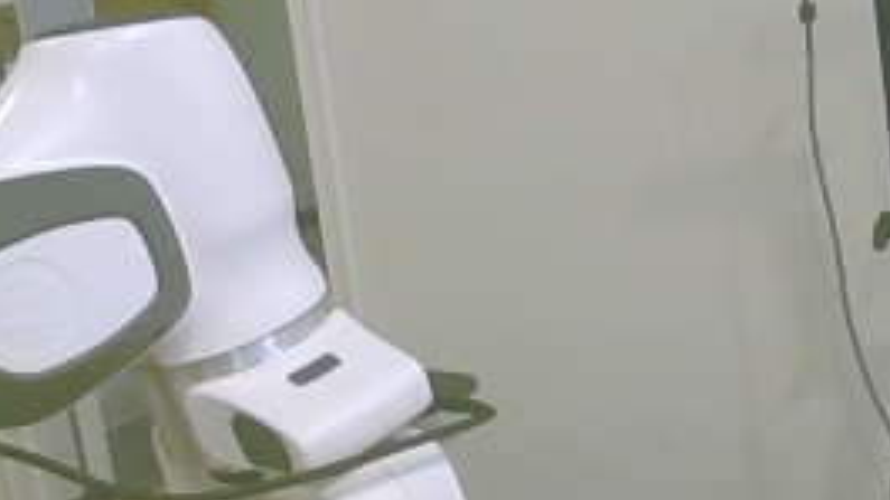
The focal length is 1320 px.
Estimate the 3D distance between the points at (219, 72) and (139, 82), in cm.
3.3
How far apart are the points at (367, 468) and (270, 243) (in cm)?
9.6
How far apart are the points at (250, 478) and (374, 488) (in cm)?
7.4
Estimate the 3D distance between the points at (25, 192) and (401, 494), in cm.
17.2
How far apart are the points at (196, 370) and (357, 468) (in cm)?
7.5
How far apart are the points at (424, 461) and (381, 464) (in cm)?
1.7
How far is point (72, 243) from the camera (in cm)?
45.2
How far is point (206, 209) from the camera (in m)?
0.494
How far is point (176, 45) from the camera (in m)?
0.489
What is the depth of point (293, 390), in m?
0.503
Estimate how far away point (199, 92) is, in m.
0.491
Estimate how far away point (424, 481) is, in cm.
49.8
